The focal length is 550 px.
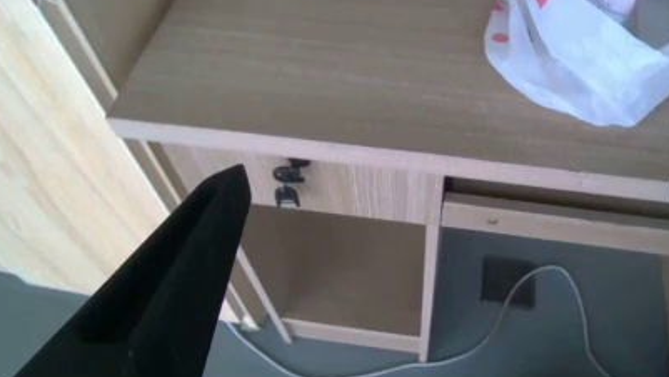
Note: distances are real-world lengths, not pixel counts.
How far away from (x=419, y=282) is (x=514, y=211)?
1.677 feet

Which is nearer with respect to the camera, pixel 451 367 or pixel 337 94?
pixel 337 94

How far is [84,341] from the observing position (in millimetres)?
87

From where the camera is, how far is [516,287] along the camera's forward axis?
44.21 inches

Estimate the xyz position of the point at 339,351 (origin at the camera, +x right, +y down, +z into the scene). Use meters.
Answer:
(0.013, 0.324, 1.104)

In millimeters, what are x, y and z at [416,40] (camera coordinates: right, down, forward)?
(85, -151, 567)

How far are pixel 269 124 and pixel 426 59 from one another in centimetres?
16.9

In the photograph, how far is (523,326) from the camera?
1.080 meters

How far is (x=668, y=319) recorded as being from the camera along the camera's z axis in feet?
3.437

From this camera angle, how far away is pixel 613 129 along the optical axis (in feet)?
1.576

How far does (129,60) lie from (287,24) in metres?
0.165

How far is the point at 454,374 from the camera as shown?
1.044 m

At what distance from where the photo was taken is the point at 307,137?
19.71 inches

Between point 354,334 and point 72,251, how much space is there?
49.1 centimetres

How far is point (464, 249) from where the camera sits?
3.923 ft

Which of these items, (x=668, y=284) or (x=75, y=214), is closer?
(x=75, y=214)

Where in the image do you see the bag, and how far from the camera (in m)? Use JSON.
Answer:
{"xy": [593, 44], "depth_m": 0.432}

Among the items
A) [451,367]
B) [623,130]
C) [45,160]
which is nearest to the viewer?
[623,130]
